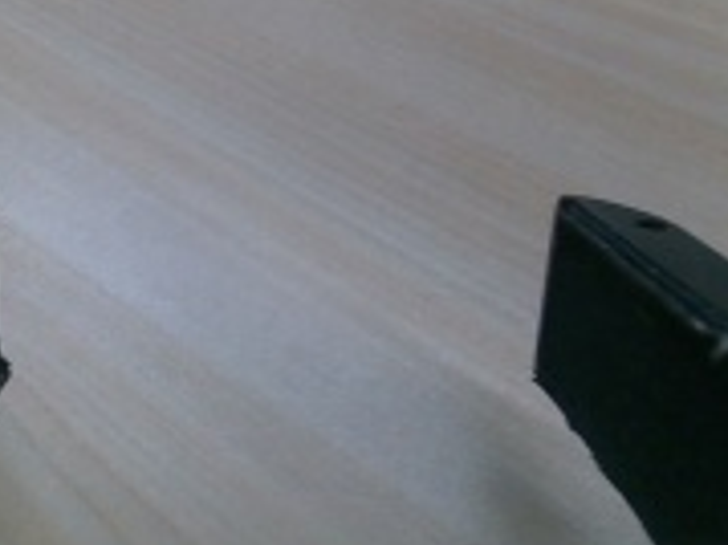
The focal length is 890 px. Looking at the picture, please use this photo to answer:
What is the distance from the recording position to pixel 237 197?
15.0 centimetres

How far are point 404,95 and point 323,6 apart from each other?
0.086ft

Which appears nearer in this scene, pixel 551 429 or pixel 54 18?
pixel 551 429

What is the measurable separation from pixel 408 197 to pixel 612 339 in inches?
2.49

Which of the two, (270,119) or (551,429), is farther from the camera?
(270,119)

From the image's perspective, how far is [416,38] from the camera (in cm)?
16.4

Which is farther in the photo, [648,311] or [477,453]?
[477,453]

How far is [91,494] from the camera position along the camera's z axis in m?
0.128

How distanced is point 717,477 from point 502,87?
0.094 metres

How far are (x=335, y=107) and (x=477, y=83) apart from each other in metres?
0.025

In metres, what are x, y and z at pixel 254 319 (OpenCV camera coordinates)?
(-0.018, 0.007, 0.140)

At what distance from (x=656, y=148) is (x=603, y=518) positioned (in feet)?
0.199

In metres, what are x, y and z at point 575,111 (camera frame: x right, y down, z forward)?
(0.035, -0.027, 0.157)

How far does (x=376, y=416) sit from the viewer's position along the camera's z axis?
134 millimetres

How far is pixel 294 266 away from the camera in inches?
5.68

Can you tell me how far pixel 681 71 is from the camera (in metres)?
0.161

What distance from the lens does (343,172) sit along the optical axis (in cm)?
15.2

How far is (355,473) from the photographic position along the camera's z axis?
130mm

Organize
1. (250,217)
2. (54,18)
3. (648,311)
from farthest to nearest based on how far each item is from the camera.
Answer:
(54,18) → (250,217) → (648,311)

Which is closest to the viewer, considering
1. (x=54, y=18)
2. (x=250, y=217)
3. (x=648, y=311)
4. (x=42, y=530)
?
(x=648, y=311)

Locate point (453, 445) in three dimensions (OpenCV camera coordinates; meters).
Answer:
(0.012, 0.024, 0.132)

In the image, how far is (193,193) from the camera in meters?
0.150

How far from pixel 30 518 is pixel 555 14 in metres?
0.124
